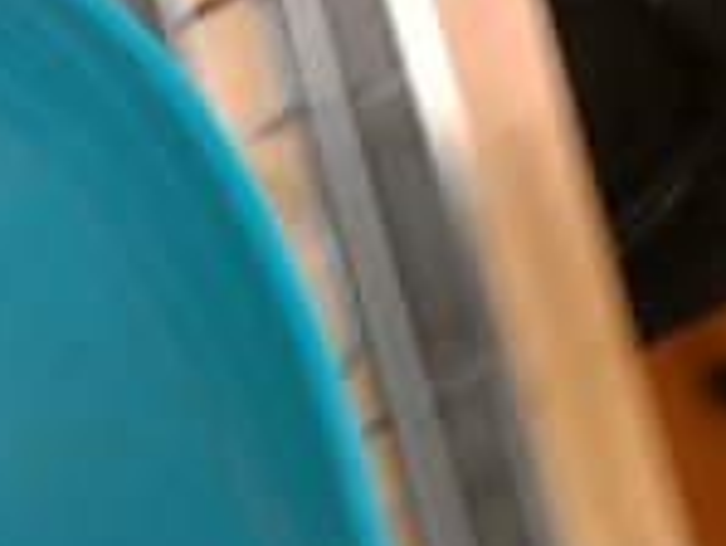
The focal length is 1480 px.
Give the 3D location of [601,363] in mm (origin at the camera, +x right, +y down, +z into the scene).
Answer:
(92, 35, 580)

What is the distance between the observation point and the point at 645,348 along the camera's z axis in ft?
5.612

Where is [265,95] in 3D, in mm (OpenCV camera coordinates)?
(-28, -52, 436)

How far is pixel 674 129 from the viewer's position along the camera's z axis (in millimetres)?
1736

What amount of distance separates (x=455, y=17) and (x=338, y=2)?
0.533 ft

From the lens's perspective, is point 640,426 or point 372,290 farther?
point 640,426

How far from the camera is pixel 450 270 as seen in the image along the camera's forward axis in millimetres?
401

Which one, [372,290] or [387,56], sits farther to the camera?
[372,290]

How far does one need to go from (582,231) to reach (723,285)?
1.237 m

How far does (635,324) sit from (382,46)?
1.330 meters

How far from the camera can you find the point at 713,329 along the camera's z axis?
1786mm

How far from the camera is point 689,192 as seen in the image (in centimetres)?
161.5

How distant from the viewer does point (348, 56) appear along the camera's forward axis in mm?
399

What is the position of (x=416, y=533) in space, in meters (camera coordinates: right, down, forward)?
(0.016, 0.079, 0.449)

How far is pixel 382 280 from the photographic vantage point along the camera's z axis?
1.394 feet

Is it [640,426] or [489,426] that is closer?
[489,426]

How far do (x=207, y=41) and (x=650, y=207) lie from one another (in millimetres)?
1222

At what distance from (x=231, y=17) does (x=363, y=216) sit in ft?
0.228

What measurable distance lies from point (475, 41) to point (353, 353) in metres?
0.165

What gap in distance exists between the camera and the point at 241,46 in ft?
1.423

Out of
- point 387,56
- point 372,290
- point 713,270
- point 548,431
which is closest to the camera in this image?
point 387,56

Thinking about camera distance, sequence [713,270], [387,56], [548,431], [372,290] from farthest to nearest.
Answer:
[713,270]
[548,431]
[372,290]
[387,56]

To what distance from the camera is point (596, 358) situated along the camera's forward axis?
578mm
